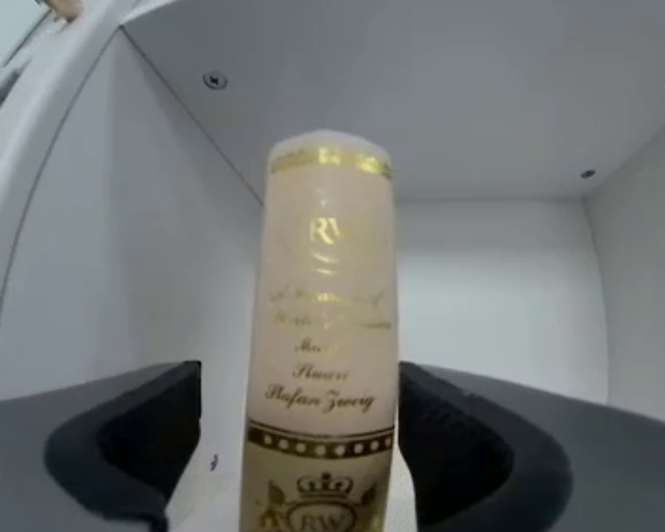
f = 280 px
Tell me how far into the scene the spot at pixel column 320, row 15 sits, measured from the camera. 11.0 cm
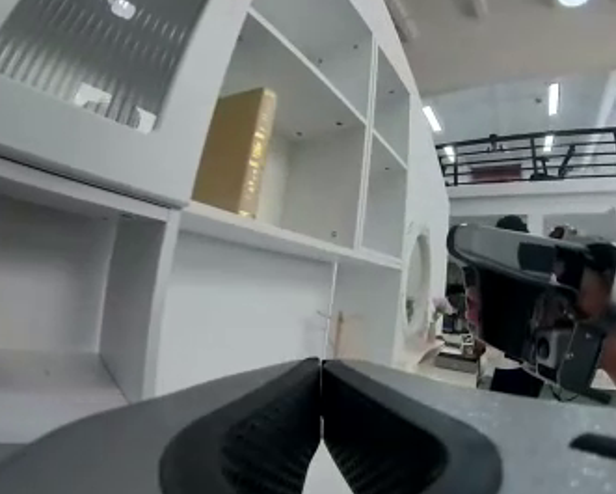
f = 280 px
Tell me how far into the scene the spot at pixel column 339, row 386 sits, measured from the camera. 9.8 cm
